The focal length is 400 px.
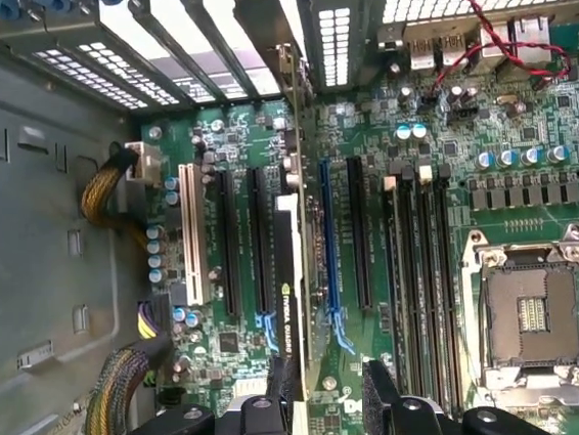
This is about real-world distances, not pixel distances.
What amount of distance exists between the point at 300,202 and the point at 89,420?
0.439ft

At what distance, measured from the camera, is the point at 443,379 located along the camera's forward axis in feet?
0.77

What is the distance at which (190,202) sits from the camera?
9.71 inches

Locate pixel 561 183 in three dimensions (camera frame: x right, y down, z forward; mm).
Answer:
(158, -20, 229)

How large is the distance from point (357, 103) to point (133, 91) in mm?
131

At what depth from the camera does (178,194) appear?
255mm

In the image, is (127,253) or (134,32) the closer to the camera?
(134,32)

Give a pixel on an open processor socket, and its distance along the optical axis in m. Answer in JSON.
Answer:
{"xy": [532, 317], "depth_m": 0.230}

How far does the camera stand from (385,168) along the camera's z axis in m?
0.24

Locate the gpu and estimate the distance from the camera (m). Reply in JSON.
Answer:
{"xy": [295, 276], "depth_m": 0.171}

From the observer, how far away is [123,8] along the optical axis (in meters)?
0.15

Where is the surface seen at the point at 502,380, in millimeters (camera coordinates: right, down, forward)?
(124, 94, 229)

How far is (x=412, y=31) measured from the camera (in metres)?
0.22

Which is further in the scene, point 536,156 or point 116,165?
point 536,156

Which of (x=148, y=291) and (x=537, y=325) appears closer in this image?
(x=537, y=325)

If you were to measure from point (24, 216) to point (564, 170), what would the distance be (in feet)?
0.93

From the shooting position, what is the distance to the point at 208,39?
17.3 cm

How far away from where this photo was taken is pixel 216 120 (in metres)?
0.26

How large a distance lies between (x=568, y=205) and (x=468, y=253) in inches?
2.52
